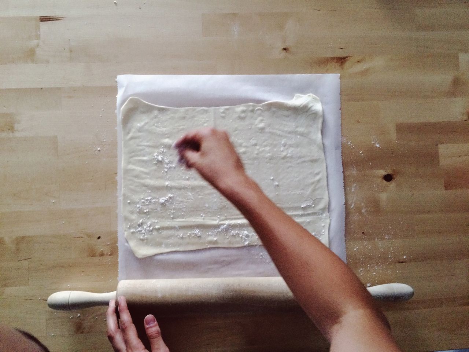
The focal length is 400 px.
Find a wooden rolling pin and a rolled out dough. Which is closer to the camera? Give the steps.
Wooden rolling pin: at (205, 296), depth ≈ 47.7 cm
Rolled out dough: at (192, 200), depth ≈ 52.6 cm
Depths: 47.7 < 52.6
Closer to the camera: wooden rolling pin
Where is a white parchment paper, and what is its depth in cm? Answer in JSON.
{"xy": [232, 96], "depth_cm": 53.9}
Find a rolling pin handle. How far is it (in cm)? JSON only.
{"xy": [78, 300], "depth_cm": 48.5}
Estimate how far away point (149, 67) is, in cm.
53.6
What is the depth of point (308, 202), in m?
0.54
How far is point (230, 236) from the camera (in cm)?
52.6
